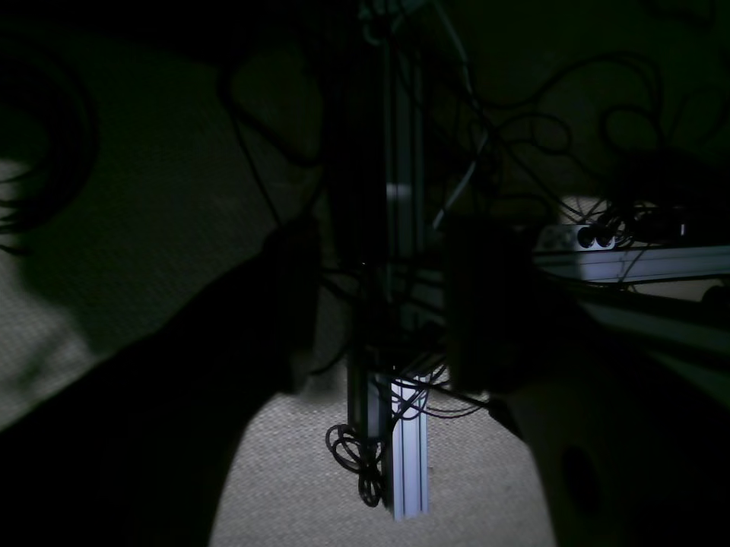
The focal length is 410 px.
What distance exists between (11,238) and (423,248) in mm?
559

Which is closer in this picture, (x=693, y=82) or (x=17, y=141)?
(x=17, y=141)

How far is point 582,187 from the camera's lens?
74.6 cm

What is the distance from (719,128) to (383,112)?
0.729 metres

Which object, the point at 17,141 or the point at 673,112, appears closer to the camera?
the point at 17,141

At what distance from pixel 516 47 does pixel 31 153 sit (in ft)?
2.482

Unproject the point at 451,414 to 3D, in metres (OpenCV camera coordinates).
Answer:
(0.153, 0.249, 0.716)

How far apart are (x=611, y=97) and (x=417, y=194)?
0.458 meters

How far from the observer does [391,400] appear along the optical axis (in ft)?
2.025

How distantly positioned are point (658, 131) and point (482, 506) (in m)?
0.797

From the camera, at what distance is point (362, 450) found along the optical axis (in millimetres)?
659

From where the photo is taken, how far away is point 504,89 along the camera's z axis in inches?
27.93

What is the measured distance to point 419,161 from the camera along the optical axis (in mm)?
627

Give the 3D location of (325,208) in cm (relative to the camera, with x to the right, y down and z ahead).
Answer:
(-5.9, -10.1, 65.3)

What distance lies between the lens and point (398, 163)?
62.4 centimetres

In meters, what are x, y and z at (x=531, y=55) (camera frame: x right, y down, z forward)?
(0.298, -0.387, 0.717)

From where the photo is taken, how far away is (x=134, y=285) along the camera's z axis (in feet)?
1.992

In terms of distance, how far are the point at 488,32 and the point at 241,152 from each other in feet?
1.527

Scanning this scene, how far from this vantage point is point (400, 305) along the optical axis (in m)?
0.614

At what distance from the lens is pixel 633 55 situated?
29.79 inches
